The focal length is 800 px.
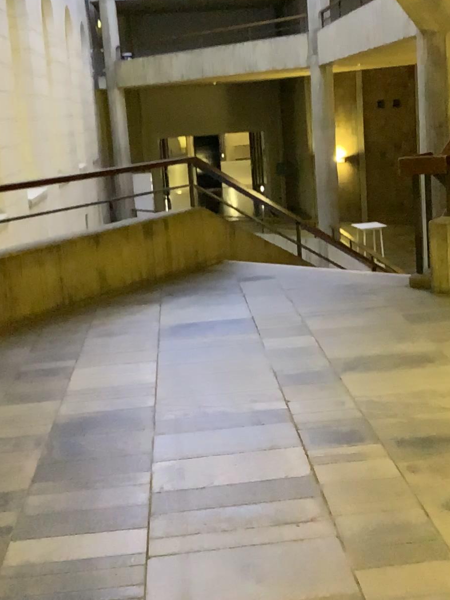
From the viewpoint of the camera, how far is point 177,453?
10.5 feet

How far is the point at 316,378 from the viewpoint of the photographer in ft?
12.8

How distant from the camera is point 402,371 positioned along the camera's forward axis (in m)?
3.91

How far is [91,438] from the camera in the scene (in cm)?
339

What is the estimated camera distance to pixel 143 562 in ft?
8.17

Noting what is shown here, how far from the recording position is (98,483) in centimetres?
300

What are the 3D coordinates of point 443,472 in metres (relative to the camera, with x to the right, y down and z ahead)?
(0.78, 0.61, 2.90)

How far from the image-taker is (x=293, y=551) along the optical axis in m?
2.49

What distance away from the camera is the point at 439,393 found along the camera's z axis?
3.60m

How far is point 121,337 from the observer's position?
4768 mm
